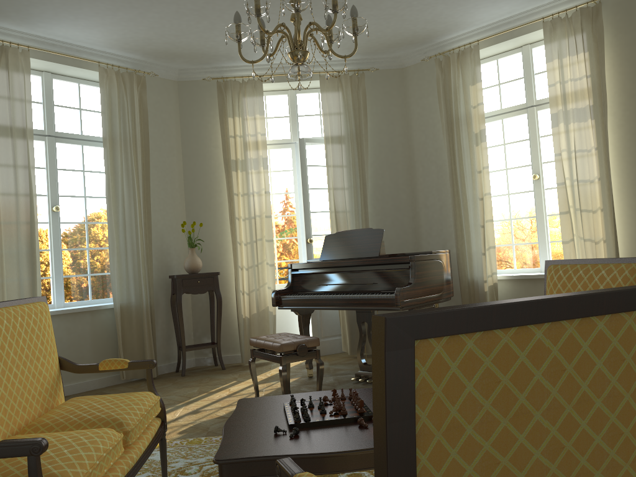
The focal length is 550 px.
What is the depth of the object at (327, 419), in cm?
245.6
